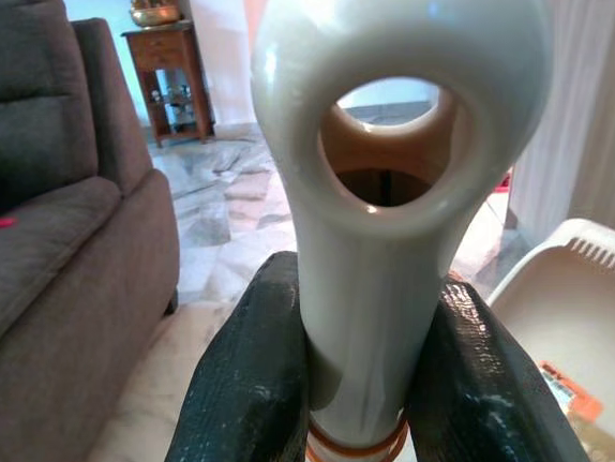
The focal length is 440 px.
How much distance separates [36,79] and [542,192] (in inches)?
49.93

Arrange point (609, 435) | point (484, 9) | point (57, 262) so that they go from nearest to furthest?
point (484, 9) → point (609, 435) → point (57, 262)

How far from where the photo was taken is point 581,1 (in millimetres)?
1008

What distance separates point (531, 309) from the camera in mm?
465

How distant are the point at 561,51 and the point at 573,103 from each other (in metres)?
0.15

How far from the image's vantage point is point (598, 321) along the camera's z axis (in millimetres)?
431

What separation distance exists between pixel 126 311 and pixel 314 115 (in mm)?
976

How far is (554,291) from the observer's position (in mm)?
450

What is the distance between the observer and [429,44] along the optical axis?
6.7 centimetres

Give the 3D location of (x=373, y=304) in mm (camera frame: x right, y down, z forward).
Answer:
(9, 11, 62)

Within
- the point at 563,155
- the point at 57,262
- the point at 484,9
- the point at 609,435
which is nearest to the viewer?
the point at 484,9

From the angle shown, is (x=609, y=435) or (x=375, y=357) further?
(x=609, y=435)

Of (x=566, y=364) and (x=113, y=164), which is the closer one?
(x=566, y=364)

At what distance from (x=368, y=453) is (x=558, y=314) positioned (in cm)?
44.9

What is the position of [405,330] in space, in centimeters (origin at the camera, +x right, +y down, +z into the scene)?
(1.5, 1.5, 6.4)

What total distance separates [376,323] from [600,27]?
3.821ft

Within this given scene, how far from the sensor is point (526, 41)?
69mm

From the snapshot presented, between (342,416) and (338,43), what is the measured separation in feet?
0.21

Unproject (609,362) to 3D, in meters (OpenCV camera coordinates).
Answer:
(0.304, 0.133, 0.427)

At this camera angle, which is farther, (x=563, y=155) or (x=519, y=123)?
(x=563, y=155)

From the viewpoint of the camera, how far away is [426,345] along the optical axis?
6.9 cm

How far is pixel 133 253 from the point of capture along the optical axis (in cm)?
98.3

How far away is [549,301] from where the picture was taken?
45.6cm
